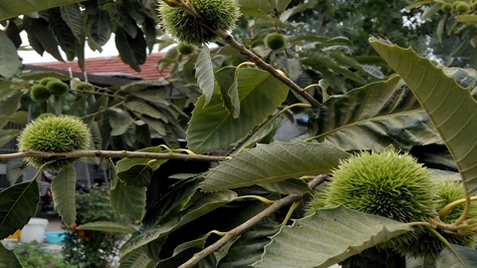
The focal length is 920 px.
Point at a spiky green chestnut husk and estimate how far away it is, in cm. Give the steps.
Pixel: (381, 186)
Edges: (330, 182), (435, 190)
Span in the image = sqrt((435 - 330)^2 + (190 - 182)^2) = 105 px
Actual span ≈ 6.3 cm
Distance = focal length * actual span / span in the image = 920 * 6.3 / 105 = 55.2 cm
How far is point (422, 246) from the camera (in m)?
0.55
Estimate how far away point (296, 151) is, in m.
0.56
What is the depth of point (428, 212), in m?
0.54
